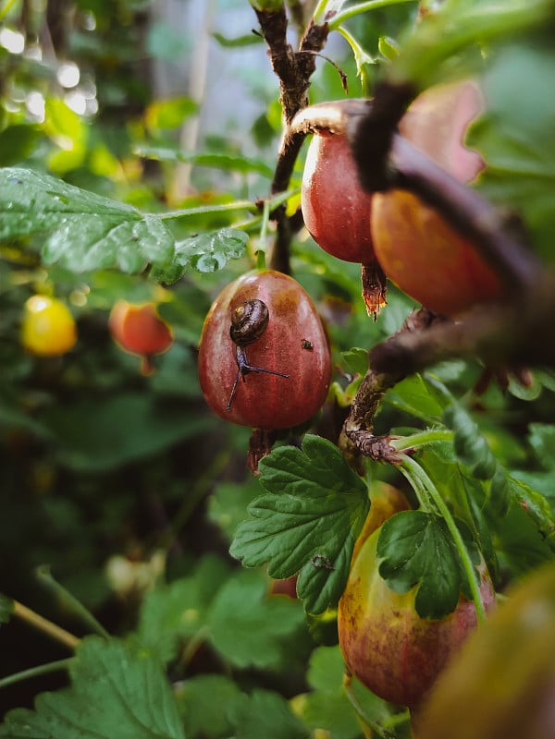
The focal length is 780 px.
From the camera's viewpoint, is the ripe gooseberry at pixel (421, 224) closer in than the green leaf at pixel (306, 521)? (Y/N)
Y.

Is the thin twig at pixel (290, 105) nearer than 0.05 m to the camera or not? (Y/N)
N.

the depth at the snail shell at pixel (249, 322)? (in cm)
10.9 cm.

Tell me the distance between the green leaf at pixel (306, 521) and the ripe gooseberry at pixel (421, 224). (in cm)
5.0 cm.

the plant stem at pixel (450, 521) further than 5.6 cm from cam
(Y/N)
Y.

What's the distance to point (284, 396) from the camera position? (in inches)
4.4 in.

